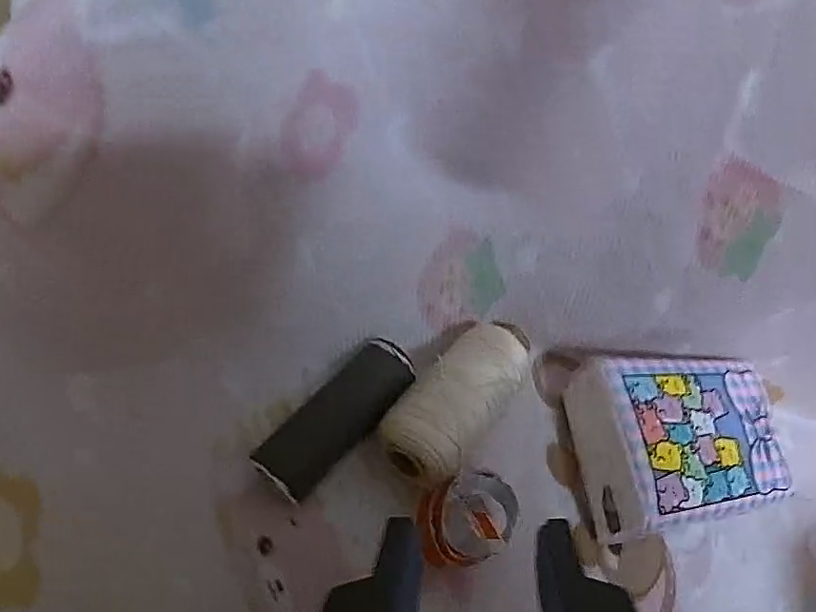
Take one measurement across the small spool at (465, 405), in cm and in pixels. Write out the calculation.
True size ≈ 2.3 cm
Edge pixels: (422, 375), (492, 425)
Size in the image = sqrt((492 - 422)^2 + (425 - 375)^2) = 86 px
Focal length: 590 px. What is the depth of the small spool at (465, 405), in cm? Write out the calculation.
Distance from the camera = focal length * true size / size in the image = 590 * 2.3 / 86 = 15.8 cm
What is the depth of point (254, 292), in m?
0.14
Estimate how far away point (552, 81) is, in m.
0.12
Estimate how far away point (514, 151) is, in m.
0.14
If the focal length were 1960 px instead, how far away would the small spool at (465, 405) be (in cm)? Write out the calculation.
Distance from the camera = focal length * true size / size in the image = 1960 * 2.3 / 86 = 52.4 cm
